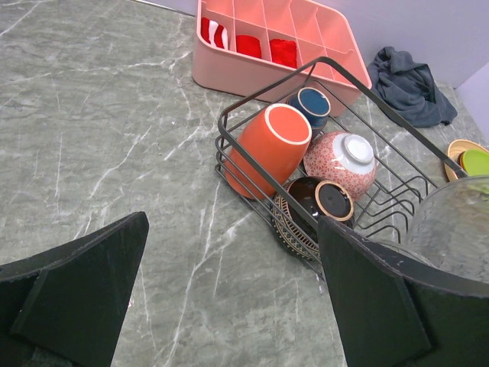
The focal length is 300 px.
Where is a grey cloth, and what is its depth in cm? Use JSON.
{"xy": [403, 82], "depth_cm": 65.2}
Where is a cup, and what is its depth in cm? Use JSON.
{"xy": [309, 99], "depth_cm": 39.7}
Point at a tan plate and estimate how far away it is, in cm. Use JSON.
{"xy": [457, 147], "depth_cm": 63.6}
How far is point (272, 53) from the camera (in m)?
0.496
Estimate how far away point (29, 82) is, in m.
0.386
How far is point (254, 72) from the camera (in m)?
0.455
